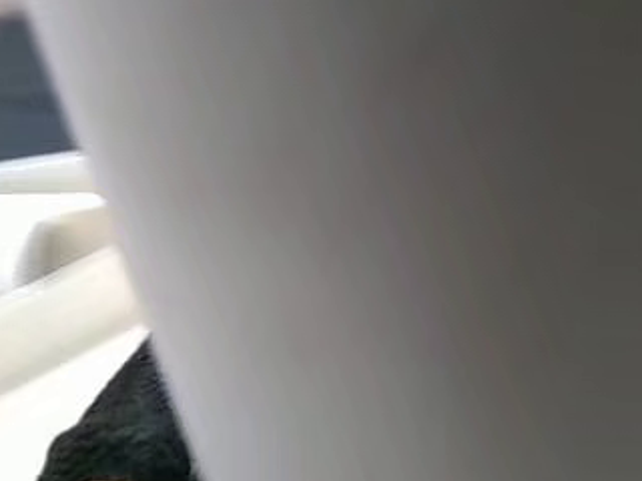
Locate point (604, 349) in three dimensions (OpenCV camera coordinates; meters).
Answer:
(0.017, 0.006, 0.045)

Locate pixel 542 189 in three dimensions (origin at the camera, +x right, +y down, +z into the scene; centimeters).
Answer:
(1.2, -0.3, 4.1)

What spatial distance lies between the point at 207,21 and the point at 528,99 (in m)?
0.017

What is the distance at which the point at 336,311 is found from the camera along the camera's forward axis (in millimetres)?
49

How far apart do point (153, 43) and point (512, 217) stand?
0.021 metres

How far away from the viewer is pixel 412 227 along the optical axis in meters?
0.044

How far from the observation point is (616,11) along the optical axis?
35mm

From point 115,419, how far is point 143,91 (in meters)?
0.032

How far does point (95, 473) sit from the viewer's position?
6.6 centimetres

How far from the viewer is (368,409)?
0.052m

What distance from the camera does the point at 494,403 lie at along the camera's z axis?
49 millimetres

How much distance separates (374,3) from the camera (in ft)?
0.125

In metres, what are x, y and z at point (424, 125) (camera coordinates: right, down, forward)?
(0.005, -0.006, 0.041)

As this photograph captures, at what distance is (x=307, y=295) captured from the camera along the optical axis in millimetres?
49

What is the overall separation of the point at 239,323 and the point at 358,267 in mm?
11

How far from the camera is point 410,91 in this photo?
40mm
